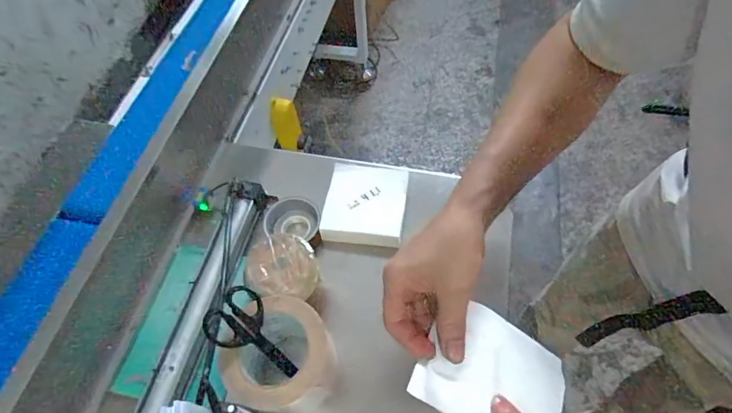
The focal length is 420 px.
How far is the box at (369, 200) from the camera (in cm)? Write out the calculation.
Endpoints: (324, 203), (404, 213)
Real span ≈ 12.2 cm
Apparent span = sqrt((404 - 324)^2 + (213 - 203)^2) = 81 px
Depth = focal length * real span / apparent span = 420 * 12.2 / 81 = 63.3 cm
